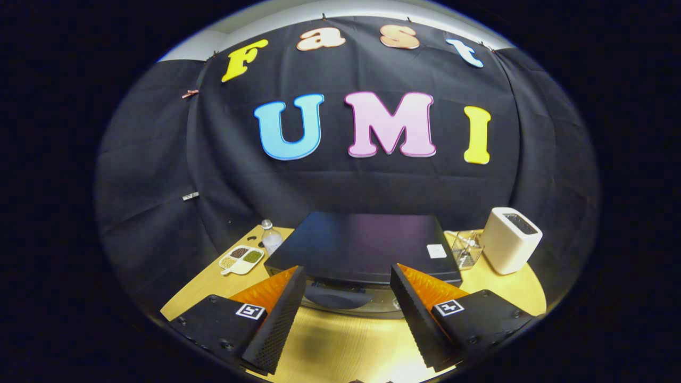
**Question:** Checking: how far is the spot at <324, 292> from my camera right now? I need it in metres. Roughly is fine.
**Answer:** 0.22 metres

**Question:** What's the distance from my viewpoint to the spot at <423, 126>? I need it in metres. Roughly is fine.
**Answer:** 0.61 metres

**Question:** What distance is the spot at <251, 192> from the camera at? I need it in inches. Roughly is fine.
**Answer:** 29 inches

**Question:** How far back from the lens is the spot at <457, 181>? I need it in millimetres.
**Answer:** 668 millimetres

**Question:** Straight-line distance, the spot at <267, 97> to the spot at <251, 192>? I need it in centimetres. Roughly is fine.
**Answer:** 52 centimetres

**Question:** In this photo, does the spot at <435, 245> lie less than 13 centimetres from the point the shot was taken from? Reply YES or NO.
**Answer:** NO

